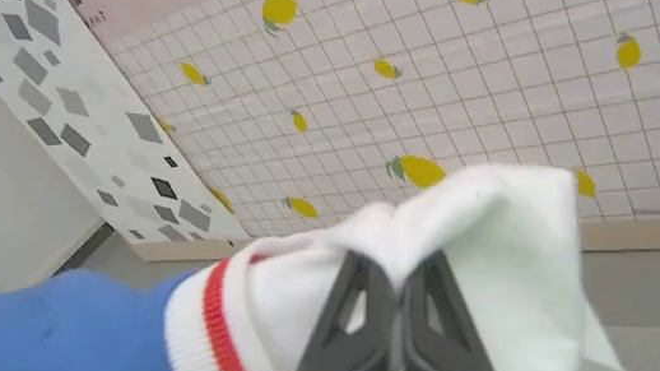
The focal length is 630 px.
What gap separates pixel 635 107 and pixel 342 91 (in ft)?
1.498

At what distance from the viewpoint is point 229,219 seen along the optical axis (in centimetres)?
148.9

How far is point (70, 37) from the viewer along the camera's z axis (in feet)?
4.316

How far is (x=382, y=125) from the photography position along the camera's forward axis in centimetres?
105.9

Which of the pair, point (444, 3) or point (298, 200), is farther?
point (298, 200)

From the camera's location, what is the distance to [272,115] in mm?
1178

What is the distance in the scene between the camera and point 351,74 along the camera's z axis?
1.020 m

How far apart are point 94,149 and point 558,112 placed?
1.132 m

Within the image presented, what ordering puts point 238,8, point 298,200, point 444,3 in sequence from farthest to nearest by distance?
point 298,200 > point 238,8 > point 444,3

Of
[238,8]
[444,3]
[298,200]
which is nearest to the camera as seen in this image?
[444,3]

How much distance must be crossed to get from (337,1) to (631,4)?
1.352 ft

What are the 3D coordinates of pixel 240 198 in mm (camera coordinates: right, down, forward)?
(-193, 28, 1408)

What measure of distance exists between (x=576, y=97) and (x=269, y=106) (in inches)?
21.67

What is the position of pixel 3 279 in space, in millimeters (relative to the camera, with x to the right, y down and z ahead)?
(-998, 291, 1997)

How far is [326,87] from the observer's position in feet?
3.482

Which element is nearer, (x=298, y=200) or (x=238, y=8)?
(x=238, y=8)

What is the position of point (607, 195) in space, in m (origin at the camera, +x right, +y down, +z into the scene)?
(0.423, 0.015, 0.926)

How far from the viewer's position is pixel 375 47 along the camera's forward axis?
3.156ft

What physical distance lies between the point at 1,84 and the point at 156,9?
2.174 ft

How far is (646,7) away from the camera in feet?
2.370

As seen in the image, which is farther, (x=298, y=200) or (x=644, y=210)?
(x=298, y=200)

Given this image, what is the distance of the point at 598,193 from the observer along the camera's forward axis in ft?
3.040

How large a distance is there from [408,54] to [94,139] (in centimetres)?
90.5
